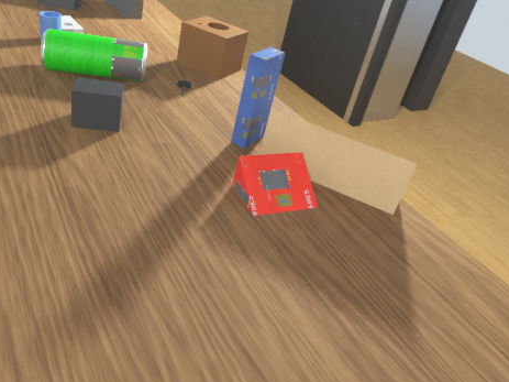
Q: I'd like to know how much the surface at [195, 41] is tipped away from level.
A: 90 deg
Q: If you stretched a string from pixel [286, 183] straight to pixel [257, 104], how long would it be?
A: 4.1 inches
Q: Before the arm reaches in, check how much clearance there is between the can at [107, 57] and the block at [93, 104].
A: 3.6 inches
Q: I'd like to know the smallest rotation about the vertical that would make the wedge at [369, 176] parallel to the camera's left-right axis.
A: 24 deg
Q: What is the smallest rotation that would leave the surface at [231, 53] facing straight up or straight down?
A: 90 deg
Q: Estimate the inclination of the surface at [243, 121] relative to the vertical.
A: 0 deg
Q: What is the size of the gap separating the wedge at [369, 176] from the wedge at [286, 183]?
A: 0.4 inches
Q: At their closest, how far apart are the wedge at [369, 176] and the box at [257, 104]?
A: 0.7 inches
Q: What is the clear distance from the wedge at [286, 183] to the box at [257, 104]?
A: 2.6 inches
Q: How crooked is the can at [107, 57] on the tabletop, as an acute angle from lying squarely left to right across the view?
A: 9 deg
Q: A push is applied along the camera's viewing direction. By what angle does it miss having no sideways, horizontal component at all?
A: 56 deg
